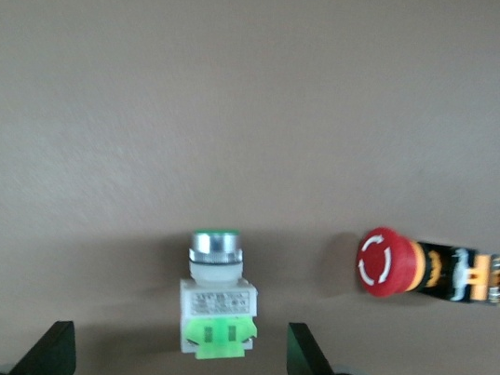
[request] If a caption for this image read 'the red cap near <412, 270> is on the right, the light-green block near <219, 301> is on the left', would the caption contain an error?
[A] no
[B] yes
[reply] A
[request] Suppose a light puff of air blows the red cap near <412, 270> slightly toward the camera's right. Do the red cap near <412, 270> and the light-green block near <219, 301> end up closer together or further apart?
[A] closer together
[B] further apart
[reply] B
